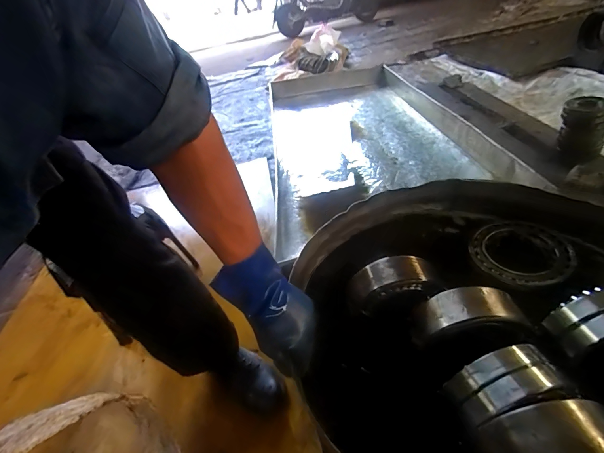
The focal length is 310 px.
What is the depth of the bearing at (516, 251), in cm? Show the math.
Endpoints: (476, 231), (568, 277)
Real size ≈ 19.3 cm
Apparent size = √((568 - 476)² + (277 - 231)²) = 103 px
Distance = focal length · real size / apparent size = 310 · 19.3 / 103 = 58.1 cm
